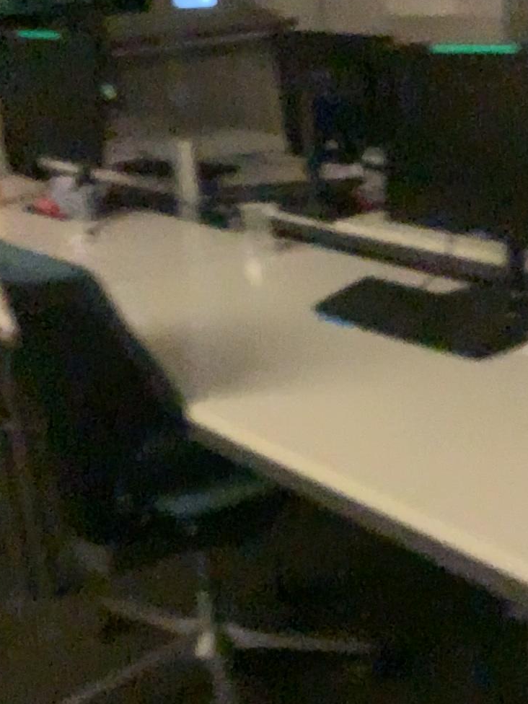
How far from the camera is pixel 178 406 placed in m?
1.98

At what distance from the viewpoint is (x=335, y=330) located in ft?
7.35

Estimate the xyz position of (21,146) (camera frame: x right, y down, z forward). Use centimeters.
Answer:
(-76, -64, 371)

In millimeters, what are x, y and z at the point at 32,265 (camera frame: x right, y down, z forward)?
(-379, -141, 1926)

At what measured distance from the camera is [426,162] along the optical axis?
2.32 metres

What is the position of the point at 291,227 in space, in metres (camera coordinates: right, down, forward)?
(0.07, -0.32, 3.04)

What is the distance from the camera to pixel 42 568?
2857mm

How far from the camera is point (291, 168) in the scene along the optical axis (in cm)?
370

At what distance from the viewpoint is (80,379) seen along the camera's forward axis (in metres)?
1.96

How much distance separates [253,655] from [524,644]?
0.59 metres

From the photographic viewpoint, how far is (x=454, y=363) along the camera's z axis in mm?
2036

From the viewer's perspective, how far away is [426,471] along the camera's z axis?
1645mm

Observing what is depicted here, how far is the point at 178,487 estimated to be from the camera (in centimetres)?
226
